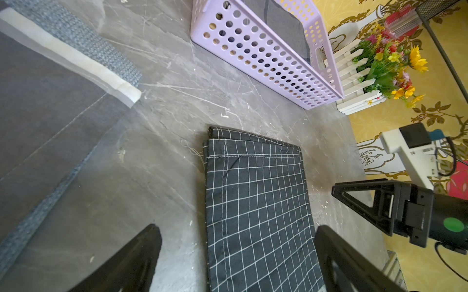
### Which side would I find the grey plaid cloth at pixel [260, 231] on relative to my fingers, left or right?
Right.

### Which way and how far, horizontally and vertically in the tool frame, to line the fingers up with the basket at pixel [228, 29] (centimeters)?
Left by 0.9 centimeters, up by 11.3 centimeters.

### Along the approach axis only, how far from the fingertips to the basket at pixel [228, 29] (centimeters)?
18.4 centimeters.

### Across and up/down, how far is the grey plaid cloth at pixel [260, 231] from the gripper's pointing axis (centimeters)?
Right by 3.3 centimeters, down by 10.2 centimeters.

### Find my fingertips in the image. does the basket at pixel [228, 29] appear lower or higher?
Higher.

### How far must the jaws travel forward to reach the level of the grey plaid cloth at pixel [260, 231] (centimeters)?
7.5 centimeters.

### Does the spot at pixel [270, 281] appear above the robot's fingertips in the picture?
No.

